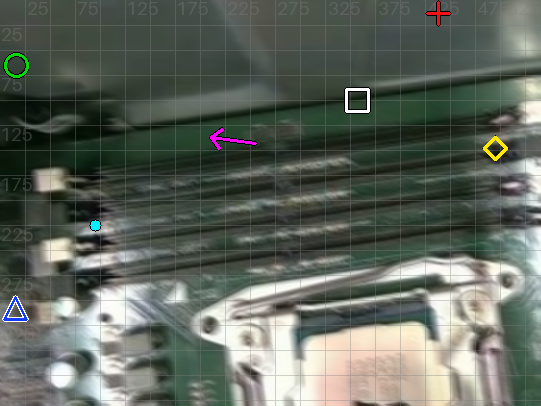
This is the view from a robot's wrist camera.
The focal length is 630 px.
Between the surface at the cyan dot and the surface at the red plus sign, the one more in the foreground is the surface at the red plus sign.
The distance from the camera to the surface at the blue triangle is 0.207 metres.
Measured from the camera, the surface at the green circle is 0.139 metres away.
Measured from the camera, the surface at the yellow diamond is 0.189 metres away.
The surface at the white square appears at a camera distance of 0.198 metres.
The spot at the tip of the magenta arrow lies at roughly 0.201 metres from the camera.
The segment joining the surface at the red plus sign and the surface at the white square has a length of 0.076 metres.
